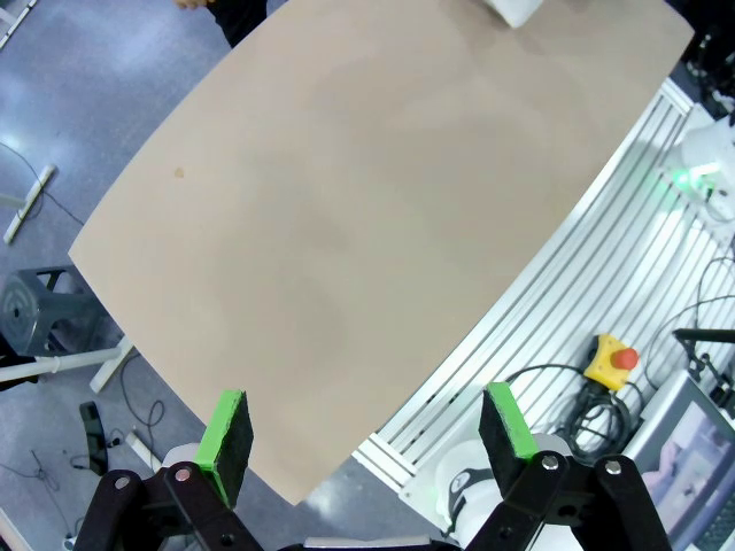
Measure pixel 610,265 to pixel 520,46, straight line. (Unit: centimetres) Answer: roughly 42.7 cm
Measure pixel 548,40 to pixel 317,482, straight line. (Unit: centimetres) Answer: roughly 80.9 cm
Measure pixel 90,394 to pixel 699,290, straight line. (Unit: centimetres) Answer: roughly 220.2 cm
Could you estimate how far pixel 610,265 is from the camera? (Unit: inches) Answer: It's about 27.2 in away.
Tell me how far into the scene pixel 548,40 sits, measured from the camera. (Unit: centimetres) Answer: Looks like 58.0 cm.
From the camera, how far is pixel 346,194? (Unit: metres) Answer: Roughly 0.592 m from the viewpoint.
